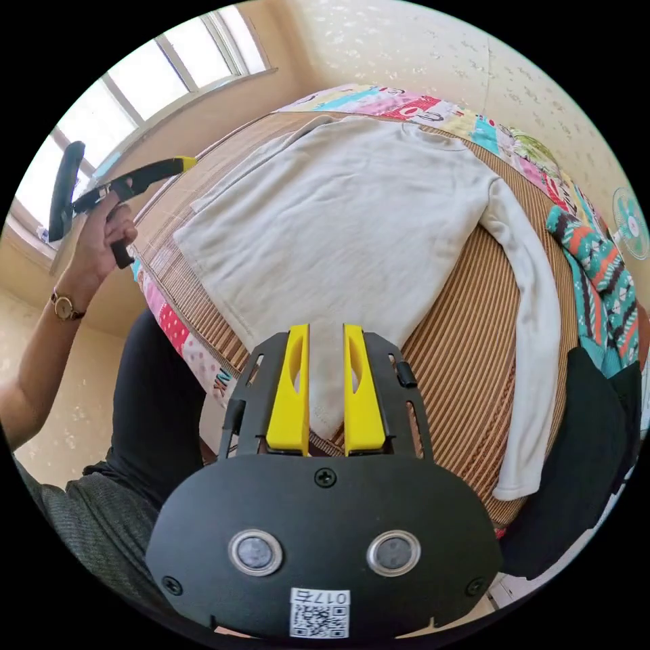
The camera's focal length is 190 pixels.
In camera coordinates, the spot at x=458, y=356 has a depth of 0.21 metres.
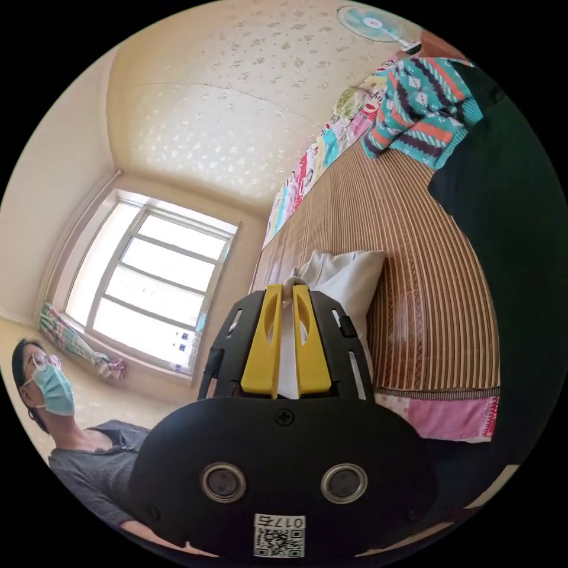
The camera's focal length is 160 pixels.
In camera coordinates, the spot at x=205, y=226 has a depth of 2.24 metres.
